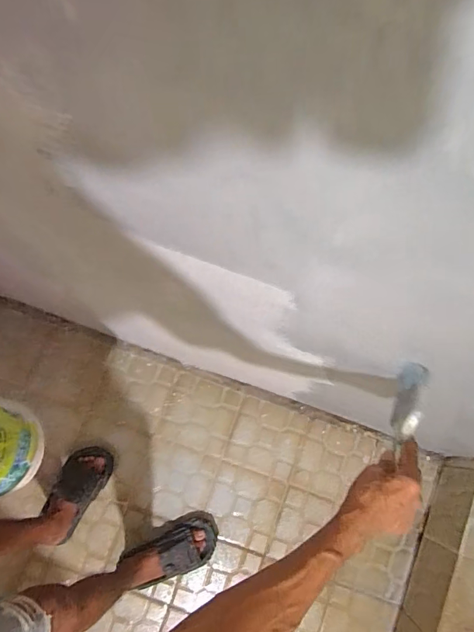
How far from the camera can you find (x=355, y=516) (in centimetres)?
41.3

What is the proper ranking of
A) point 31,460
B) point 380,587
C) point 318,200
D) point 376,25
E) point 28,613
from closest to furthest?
point 376,25 → point 318,200 → point 28,613 → point 31,460 → point 380,587

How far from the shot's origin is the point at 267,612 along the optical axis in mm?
332

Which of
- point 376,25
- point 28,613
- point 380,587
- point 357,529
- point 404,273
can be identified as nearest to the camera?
point 376,25

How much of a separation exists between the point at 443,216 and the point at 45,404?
1159 mm

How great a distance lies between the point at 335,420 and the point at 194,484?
437 millimetres

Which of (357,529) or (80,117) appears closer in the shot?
(80,117)

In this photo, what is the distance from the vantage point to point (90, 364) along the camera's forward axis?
1.225 meters

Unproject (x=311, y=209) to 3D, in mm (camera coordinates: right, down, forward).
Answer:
(55, -73, 320)

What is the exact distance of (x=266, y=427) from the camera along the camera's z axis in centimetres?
116.5

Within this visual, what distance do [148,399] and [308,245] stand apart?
3.060 ft

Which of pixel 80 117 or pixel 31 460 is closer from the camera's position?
pixel 80 117

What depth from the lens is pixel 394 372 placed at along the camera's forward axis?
609 mm

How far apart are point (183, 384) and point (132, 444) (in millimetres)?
221

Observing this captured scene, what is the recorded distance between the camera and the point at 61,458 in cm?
110.4

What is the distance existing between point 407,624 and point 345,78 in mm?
1252

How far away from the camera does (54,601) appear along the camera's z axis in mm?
619

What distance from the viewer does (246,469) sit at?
1127 mm

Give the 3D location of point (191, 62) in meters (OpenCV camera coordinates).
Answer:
(-0.023, -0.130, 0.246)

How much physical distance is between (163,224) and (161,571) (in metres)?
0.895

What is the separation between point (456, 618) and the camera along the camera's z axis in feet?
2.769

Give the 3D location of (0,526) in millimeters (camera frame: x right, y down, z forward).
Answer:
(-508, 463, 870)

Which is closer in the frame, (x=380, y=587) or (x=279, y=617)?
(x=279, y=617)
